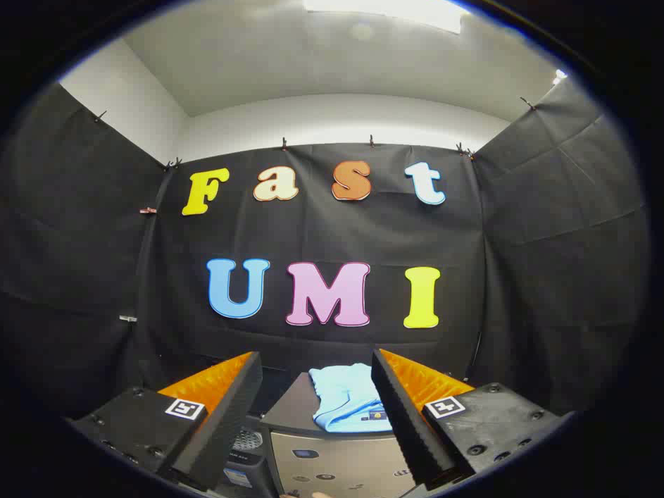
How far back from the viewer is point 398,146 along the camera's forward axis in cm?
115.8

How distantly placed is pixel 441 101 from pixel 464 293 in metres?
2.043

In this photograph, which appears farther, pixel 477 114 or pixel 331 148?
pixel 477 114

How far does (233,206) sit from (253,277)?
0.440 m

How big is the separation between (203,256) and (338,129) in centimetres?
129.3

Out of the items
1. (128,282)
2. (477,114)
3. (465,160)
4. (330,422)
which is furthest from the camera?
(477,114)

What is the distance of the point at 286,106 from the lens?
156.5 centimetres

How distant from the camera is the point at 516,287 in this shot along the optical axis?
2.527ft

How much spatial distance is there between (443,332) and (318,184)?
3.238 ft

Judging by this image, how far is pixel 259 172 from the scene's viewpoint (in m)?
1.140

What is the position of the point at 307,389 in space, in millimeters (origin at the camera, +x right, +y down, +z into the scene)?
(-54, 380, 449)

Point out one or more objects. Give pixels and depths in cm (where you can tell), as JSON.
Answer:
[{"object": "bright light panel", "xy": [384, 4]}, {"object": "light blue folded garment", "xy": [345, 402], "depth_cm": 34.0}]

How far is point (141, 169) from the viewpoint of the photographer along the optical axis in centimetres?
97.7

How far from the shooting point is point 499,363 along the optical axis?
0.697 m

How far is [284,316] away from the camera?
92.8 cm

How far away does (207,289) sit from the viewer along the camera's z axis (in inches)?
38.02

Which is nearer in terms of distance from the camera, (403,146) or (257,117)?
(403,146)

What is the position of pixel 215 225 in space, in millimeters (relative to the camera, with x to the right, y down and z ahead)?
(-590, -145, 1060)
